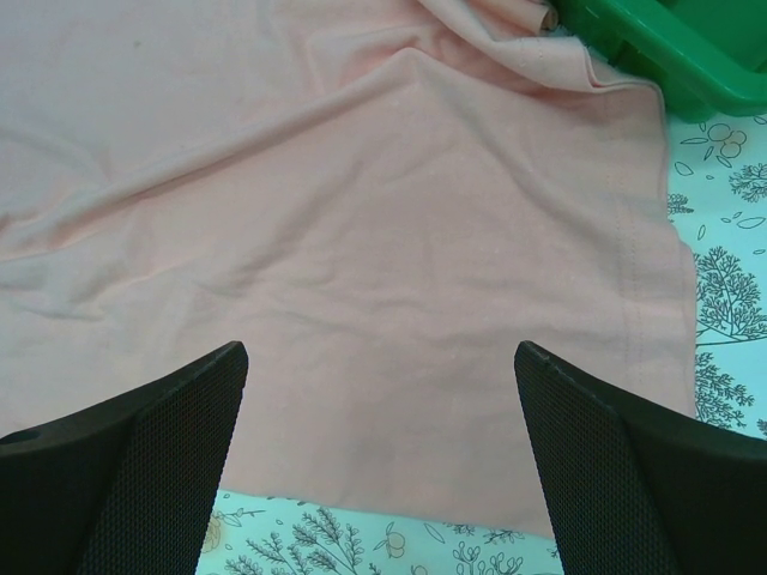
I want to know how far the green tray at (701, 48) is from the camera. In centimeters, please.
Answer: Roughly 17.0 centimetres.
I want to know how far the pink cloth at (376, 192) is from the camera. In centimeters, please.
Answer: Roughly 26.1 centimetres.
Relative to where the hand is now, is the green tray at (701, 48) left or right?
Answer: Right.
